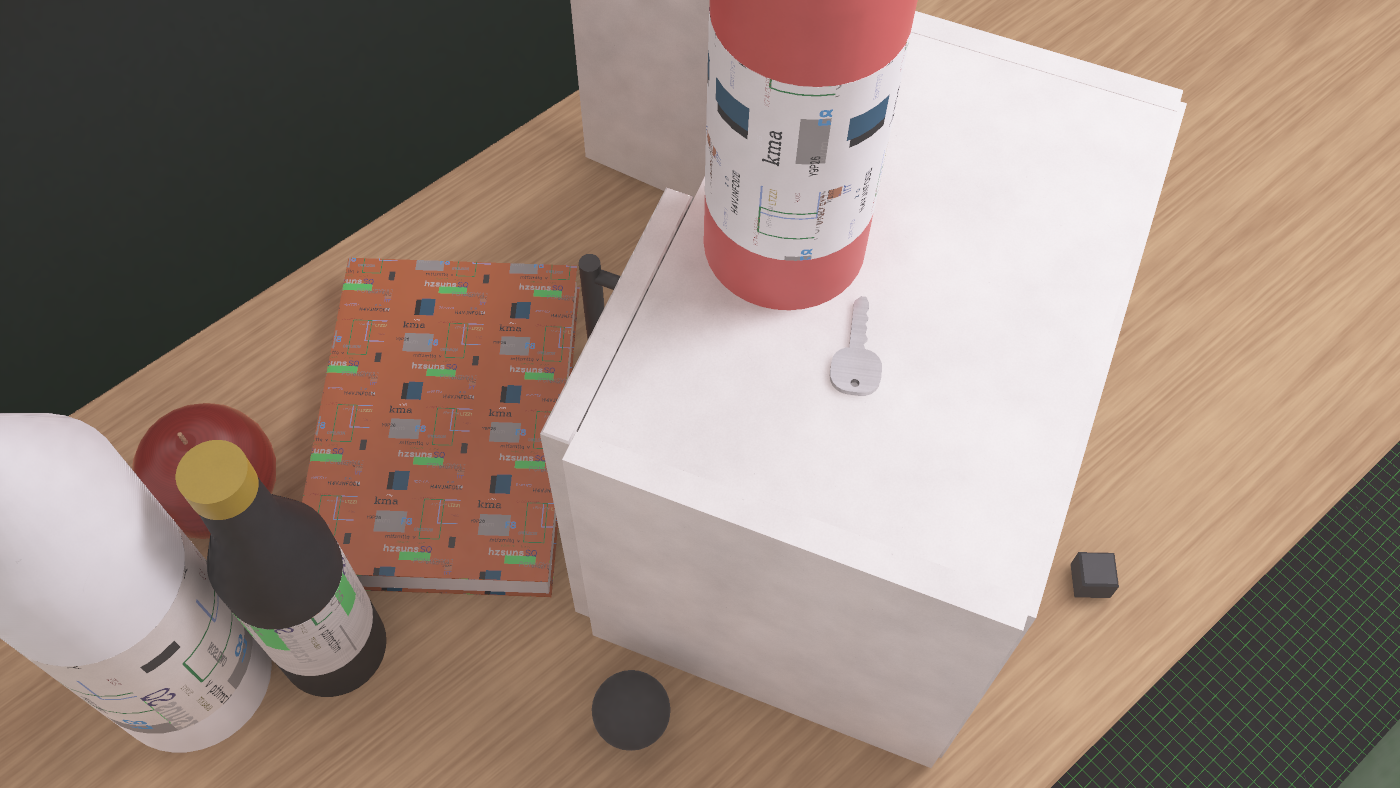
Question: closest to cam between the bottle seen at [282, 574] and the book seen at [444, 424]?
A) the book B) the bottle
Answer: B

Question: closest to cam between the key seen at [856, 358] and the ball seen at [631, 710]?
A) the ball B) the key
Answer: B

Question: closest to cam between the surface at [343, 653] and the surface at [1112, 380]?
A) the surface at [343, 653] B) the surface at [1112, 380]
Answer: A

